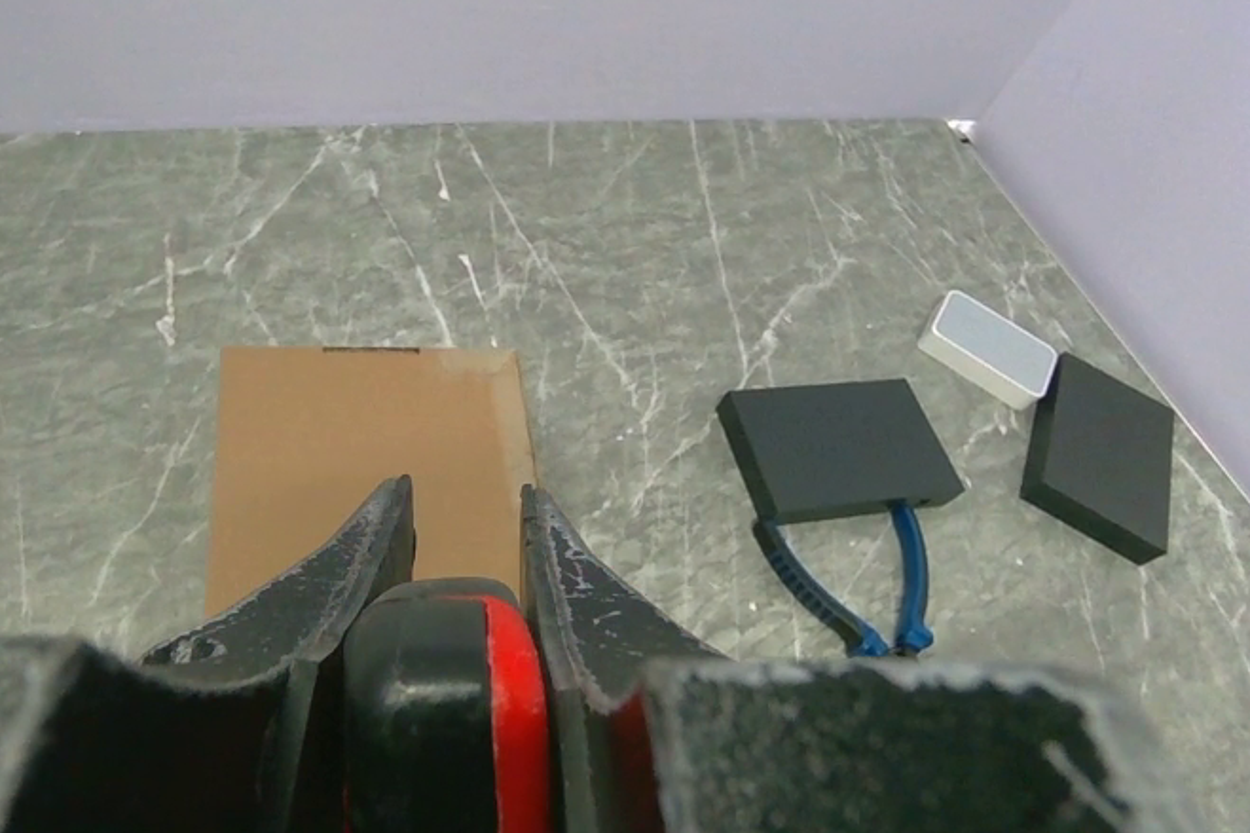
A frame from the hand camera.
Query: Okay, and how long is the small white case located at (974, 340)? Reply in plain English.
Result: Somewhere around 10.8 centimetres.
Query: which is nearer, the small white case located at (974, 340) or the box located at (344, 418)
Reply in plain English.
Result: It's the box.
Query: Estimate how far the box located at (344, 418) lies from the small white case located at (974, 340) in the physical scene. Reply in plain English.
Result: Estimated: 53.5 centimetres.
